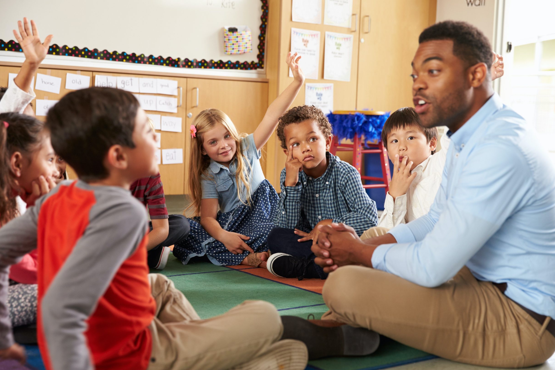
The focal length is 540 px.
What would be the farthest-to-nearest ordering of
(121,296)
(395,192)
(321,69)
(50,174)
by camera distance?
(321,69) > (395,192) > (50,174) > (121,296)

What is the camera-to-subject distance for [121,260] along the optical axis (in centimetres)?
83

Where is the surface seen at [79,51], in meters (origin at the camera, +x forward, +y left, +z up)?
(3.79, 1.38, 0.93)

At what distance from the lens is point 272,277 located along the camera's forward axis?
7.07ft

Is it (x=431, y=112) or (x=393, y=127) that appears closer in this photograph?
(x=431, y=112)

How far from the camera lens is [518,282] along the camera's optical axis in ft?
3.90

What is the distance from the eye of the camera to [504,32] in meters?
4.54

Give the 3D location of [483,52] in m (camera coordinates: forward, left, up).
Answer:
(1.23, -0.46, 0.30)

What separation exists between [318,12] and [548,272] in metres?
3.72

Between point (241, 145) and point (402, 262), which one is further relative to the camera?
point (241, 145)

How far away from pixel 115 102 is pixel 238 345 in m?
0.51

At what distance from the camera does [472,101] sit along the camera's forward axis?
4.10 feet

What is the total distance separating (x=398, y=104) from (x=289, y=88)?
2.82 m

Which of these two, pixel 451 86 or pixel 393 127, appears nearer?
pixel 451 86

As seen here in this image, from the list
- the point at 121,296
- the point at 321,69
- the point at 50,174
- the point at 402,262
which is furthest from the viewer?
the point at 321,69

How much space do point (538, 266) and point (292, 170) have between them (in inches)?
45.0

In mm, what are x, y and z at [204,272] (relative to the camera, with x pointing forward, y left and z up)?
(2241, 301, -362)

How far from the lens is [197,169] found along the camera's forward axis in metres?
2.50

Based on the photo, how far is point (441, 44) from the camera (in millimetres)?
1235

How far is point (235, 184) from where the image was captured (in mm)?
2530

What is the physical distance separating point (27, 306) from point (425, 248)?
954 millimetres

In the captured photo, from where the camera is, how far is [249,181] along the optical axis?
2.56 meters

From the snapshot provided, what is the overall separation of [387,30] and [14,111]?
12.3ft
